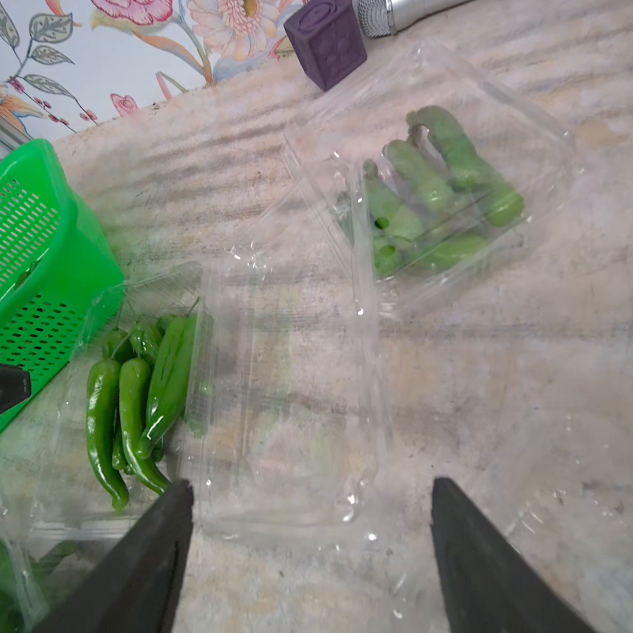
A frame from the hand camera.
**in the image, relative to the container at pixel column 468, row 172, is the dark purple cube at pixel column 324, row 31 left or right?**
Left.

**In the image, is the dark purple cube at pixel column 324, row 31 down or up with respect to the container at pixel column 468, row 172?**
Up.

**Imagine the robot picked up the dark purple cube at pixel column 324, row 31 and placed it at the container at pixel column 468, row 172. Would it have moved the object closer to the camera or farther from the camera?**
Closer.

